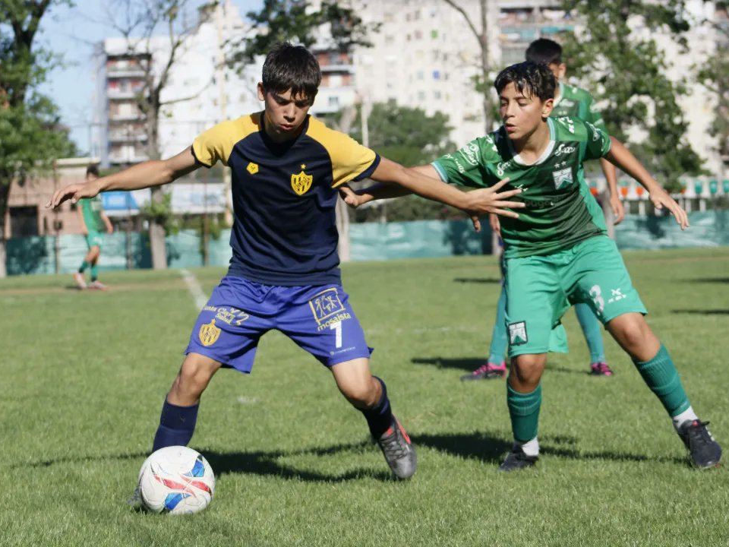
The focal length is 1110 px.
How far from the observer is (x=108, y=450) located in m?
6.08

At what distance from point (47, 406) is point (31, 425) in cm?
75

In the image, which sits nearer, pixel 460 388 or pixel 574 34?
pixel 460 388

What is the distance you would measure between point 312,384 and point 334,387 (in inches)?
8.4

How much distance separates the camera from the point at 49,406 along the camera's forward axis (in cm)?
773

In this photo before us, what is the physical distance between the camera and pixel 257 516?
14.9ft

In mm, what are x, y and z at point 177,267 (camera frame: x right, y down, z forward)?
(-7232, -220, 42610)

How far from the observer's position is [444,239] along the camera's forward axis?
4862cm

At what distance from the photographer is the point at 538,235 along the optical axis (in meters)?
5.45

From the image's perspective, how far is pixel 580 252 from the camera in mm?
5428

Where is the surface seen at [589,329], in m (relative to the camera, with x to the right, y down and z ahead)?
(1.74, 0.43, 8.59)

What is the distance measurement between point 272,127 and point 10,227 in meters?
41.7

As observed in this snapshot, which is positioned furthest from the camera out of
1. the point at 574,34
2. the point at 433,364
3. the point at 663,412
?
the point at 574,34

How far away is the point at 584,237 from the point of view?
5.48 metres

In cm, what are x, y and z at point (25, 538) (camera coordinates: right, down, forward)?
(-129, 101, 418)

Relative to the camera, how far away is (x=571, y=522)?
4310 mm

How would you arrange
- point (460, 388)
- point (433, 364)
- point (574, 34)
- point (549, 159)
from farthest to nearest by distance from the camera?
point (574, 34), point (433, 364), point (460, 388), point (549, 159)

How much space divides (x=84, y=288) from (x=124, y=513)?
19.0 meters

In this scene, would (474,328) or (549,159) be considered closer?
(549,159)

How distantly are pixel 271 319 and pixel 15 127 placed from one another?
34.0 metres

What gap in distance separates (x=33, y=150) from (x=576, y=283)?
3359cm

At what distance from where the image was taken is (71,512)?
462 cm

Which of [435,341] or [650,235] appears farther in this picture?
[650,235]
